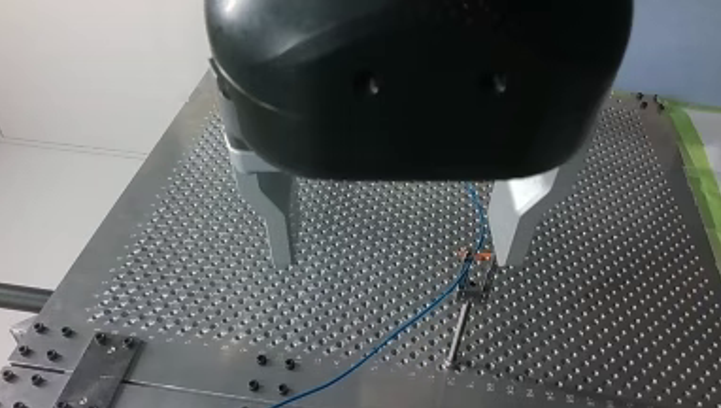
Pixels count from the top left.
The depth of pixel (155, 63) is 171 cm.
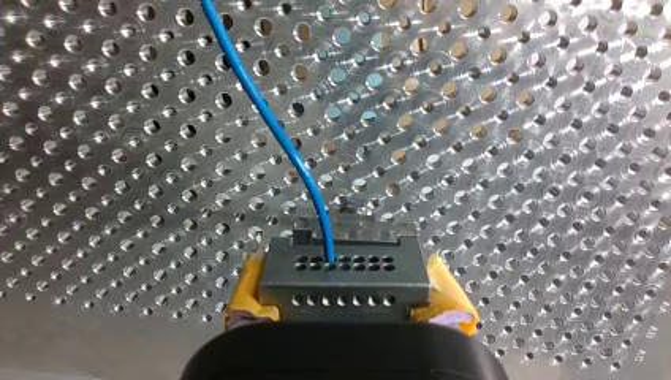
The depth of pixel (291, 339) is 9 cm.
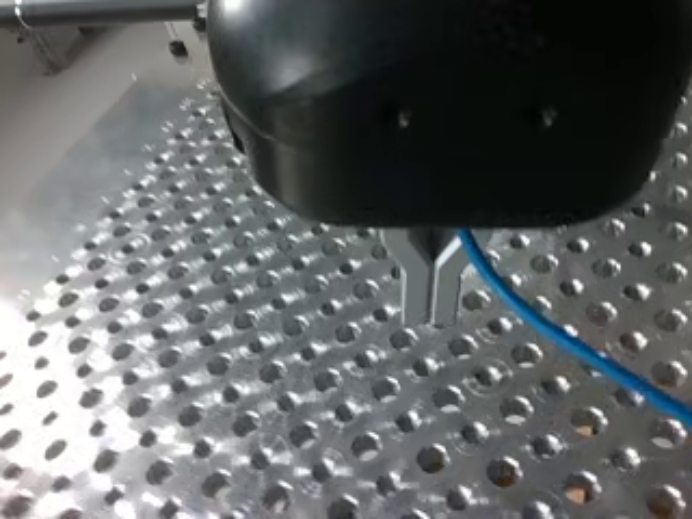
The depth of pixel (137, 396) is 22 cm.
